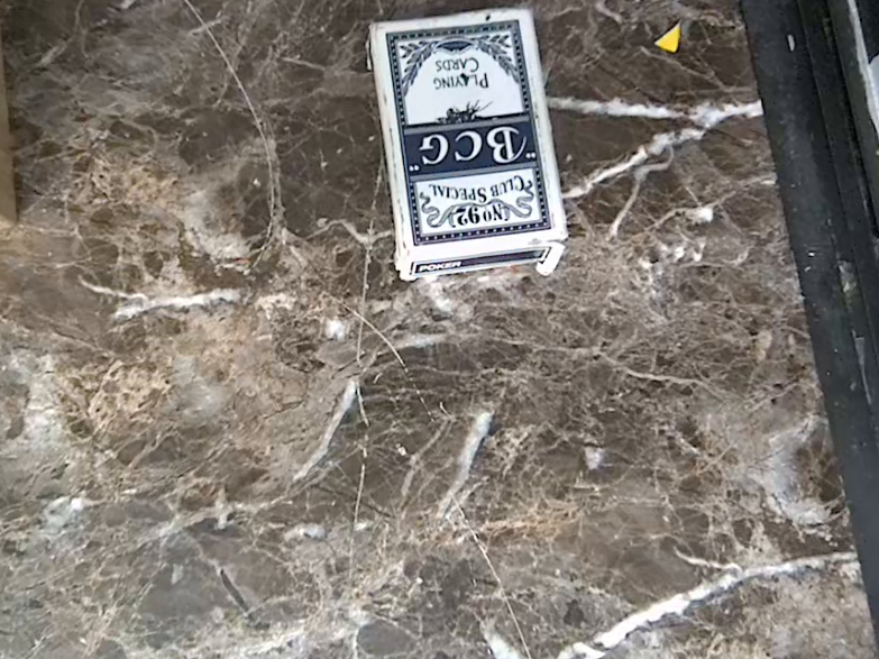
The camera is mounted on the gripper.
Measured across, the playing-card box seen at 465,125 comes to 7cm.
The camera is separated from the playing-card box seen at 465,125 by 29cm.
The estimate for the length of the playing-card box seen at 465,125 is 9cm.
